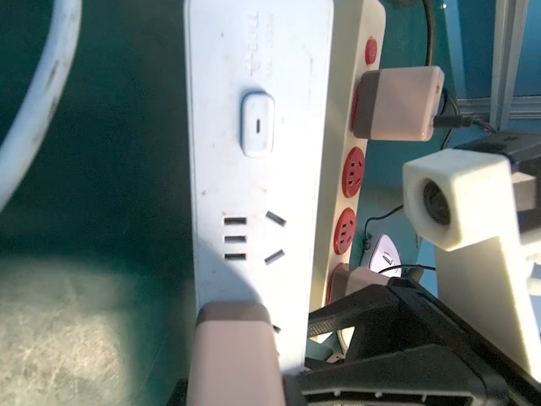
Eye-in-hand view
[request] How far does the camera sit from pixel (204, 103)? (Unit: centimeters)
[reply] Approx. 7.9 cm
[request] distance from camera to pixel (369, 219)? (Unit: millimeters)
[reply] Approx. 389 mm
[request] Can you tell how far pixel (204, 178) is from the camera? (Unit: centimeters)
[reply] Approx. 8.5 cm
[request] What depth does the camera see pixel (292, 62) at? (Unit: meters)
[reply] Approx. 0.081 m
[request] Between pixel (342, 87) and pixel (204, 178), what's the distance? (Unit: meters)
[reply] Approx. 0.161 m
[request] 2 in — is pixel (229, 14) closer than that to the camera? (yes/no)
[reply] No
